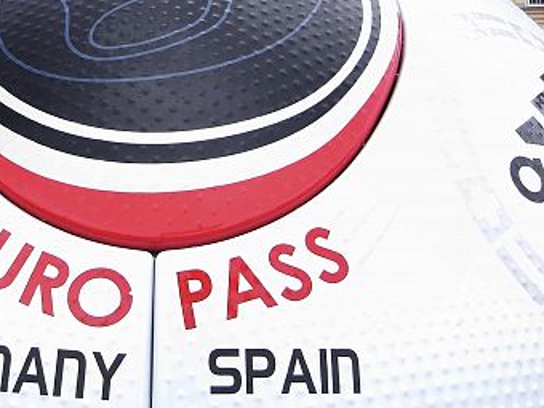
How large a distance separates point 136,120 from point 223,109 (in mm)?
143

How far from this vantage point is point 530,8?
22.3 metres

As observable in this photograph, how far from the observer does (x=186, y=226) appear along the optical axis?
160cm

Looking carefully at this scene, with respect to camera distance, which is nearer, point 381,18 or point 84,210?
point 84,210

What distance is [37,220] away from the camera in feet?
5.26

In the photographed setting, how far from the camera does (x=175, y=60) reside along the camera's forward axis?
1738 mm

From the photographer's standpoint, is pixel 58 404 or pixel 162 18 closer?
pixel 58 404

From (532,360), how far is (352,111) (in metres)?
0.48

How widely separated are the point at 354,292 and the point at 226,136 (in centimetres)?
32

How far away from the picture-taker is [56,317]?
1514 millimetres

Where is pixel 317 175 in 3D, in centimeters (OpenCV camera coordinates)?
(7, -5, 166)

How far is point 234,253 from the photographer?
1.59m

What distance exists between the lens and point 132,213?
5.24 feet

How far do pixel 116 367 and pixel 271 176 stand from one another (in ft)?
1.27

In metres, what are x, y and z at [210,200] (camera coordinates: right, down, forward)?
(-0.10, -0.01, 1.61)

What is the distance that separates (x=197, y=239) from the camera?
5.23ft

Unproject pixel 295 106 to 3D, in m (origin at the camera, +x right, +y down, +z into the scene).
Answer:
(0.04, -0.16, 1.71)

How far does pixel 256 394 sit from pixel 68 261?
1.15 ft

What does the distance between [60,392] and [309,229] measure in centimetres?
45

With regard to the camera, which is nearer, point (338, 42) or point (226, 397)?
point (226, 397)

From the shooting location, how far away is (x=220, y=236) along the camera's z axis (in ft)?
5.25
